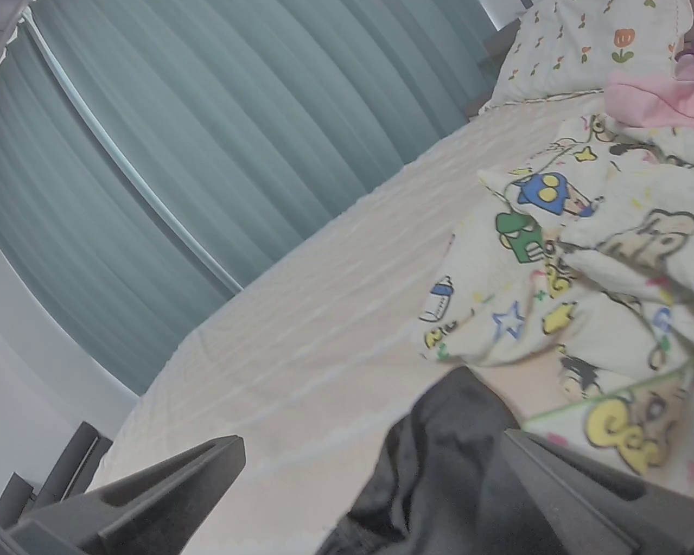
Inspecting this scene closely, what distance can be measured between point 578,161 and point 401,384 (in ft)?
0.71

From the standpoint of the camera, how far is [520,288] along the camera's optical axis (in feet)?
0.52

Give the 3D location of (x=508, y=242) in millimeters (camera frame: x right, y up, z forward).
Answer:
(114, 26, 181)

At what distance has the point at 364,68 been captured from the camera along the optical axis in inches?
41.80

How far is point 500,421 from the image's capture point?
0.386ft

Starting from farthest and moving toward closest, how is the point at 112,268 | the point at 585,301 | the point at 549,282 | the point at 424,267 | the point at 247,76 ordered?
1. the point at 112,268
2. the point at 247,76
3. the point at 424,267
4. the point at 549,282
5. the point at 585,301

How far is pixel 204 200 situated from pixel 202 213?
68mm

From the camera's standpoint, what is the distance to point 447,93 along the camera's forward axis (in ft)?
3.69

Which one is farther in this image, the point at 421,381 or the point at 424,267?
the point at 424,267

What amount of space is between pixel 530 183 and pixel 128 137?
1715 millimetres

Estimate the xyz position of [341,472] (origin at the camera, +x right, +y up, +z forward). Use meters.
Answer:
(-0.006, -0.135, 0.170)

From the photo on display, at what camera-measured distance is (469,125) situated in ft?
2.72

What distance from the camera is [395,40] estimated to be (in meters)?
1.02

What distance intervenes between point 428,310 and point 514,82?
857 mm

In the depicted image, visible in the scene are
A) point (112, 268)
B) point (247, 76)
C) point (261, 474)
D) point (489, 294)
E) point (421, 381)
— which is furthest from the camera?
point (112, 268)

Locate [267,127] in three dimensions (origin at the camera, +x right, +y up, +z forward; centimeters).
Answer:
(-35.9, 67.4, 117.0)

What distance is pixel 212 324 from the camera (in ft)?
3.24

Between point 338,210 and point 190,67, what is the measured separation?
0.99 meters

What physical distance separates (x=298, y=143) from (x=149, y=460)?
4.074ft

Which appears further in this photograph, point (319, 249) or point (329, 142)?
point (329, 142)

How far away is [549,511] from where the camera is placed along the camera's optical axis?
0.05 meters

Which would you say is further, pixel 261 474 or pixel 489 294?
pixel 261 474

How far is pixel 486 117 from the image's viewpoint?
762mm
